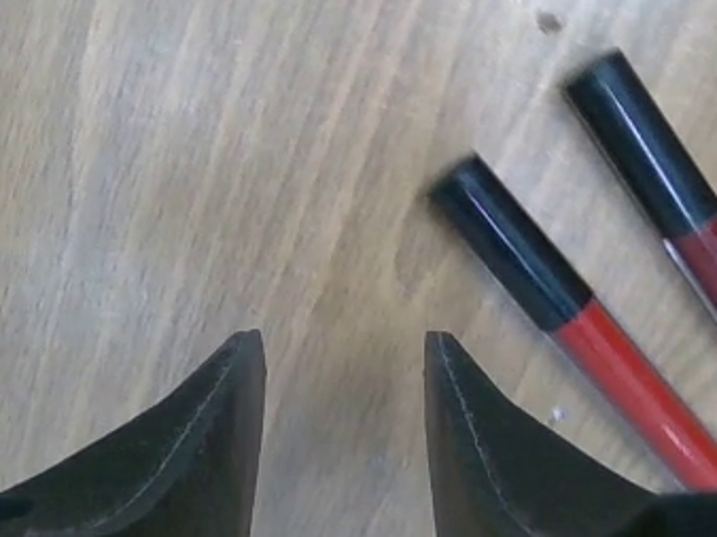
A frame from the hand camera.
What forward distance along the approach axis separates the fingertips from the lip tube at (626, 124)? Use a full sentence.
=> Depth-wise, along the approach, the lip tube at (626, 124) lies in front of the fingers by 3.9cm.
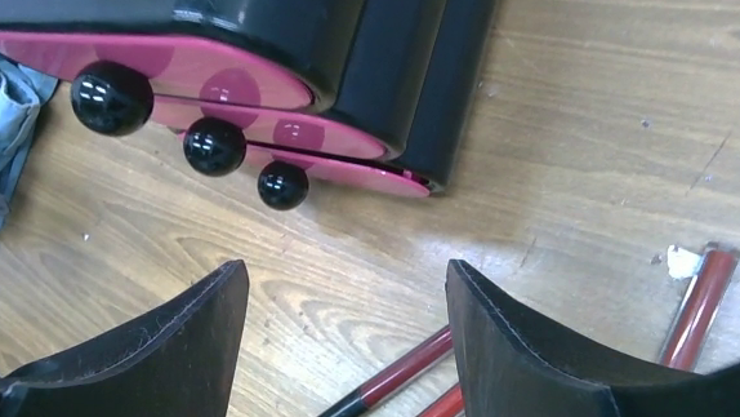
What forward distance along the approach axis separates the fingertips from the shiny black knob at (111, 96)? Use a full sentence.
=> Depth-wise, along the approach, the shiny black knob at (111, 96) lies in front of the fingers by 7.7cm.
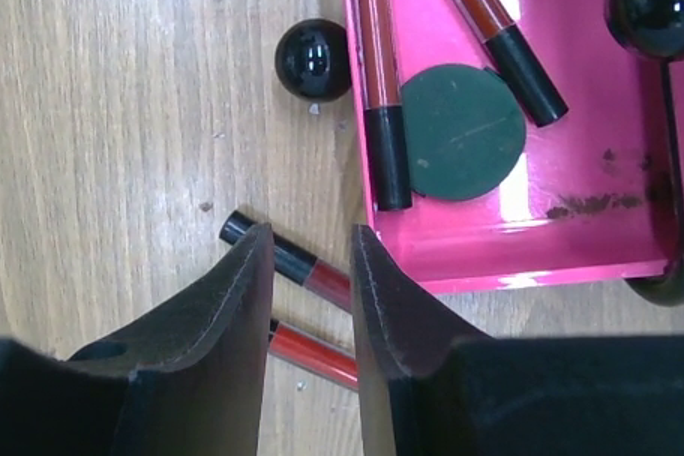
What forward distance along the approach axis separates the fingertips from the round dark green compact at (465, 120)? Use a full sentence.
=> Depth-wise, along the approach, the round dark green compact at (465, 120) lies in front of the fingers by 7.2cm.
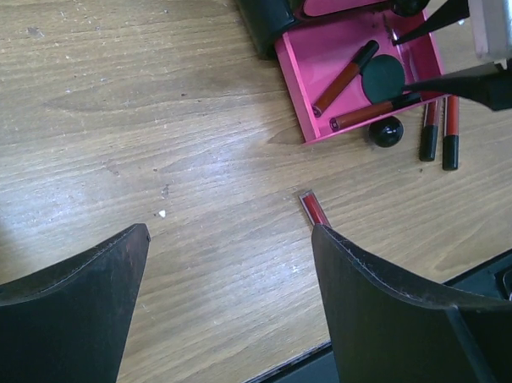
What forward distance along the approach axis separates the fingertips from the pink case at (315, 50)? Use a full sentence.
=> Depth-wise, along the approach, the pink case at (315, 50) lies in front of the fingers by 22.2cm.
